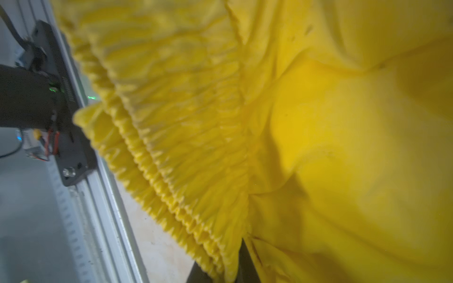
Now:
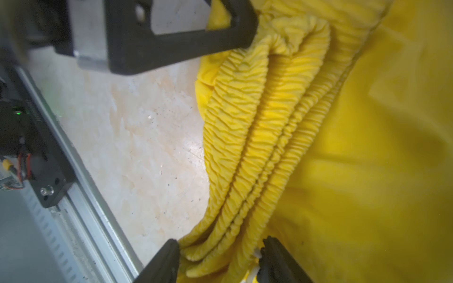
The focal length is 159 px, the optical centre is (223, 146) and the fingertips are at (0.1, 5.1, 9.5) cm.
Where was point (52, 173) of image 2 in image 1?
[76, 156]
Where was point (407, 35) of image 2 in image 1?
out of view
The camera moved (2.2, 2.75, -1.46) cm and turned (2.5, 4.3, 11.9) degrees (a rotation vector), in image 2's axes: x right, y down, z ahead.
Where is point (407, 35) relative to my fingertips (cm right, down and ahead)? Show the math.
In image 1: out of view, so can't triangulate
Depth ≈ 8.1 cm
Right of the camera ≈ 9.4 cm
Down from the camera ≈ -5.3 cm
From the fingertips = (right, down, depth) - fingertips = (9.4, -5.3, 8.1) - (0.1, 5.1, 9.5) = (9.3, -10.4, -1.4) cm
Would the fingertips close on that exact spot? no
